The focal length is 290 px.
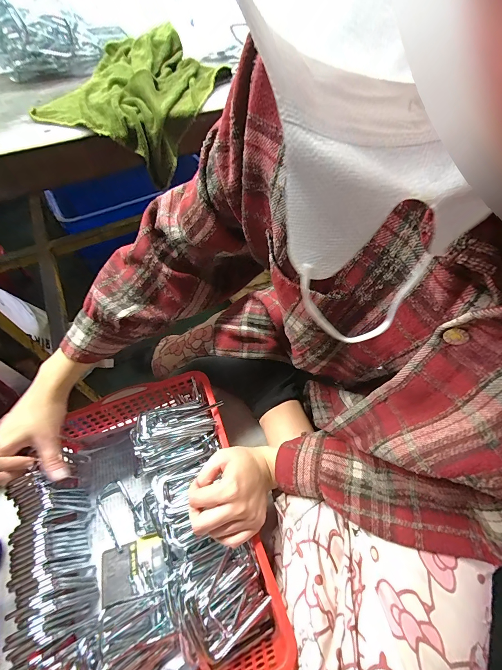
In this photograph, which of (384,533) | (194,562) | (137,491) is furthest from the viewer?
(137,491)

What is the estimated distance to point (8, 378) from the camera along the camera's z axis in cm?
76.0

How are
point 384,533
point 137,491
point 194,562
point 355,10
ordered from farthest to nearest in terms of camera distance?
point 137,491, point 194,562, point 384,533, point 355,10

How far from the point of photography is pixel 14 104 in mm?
410

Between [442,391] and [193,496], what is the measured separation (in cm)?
28.0

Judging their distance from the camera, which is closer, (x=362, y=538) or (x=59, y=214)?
(x=362, y=538)

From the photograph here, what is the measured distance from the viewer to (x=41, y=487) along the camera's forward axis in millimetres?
380

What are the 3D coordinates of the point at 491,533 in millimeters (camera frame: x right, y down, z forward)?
(215, 177, 261)

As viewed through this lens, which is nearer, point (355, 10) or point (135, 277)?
point (355, 10)

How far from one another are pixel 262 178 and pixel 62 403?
0.365m

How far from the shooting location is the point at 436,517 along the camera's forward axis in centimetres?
31.4

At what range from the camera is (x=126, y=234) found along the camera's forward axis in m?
1.143

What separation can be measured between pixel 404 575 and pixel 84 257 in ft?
4.085

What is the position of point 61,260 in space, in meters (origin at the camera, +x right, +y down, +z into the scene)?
(-0.678, -0.266, 1.045)

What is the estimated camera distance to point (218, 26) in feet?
2.084

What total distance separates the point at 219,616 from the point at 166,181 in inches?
21.44

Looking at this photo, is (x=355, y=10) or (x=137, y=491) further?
(x=137, y=491)

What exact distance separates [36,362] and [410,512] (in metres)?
0.697

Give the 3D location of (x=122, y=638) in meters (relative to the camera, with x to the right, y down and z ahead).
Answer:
(-0.147, 0.347, 0.335)

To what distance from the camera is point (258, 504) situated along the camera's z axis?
34.7 cm

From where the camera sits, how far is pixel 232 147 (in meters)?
0.241

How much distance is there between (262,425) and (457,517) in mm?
268

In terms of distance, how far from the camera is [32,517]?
0.362m
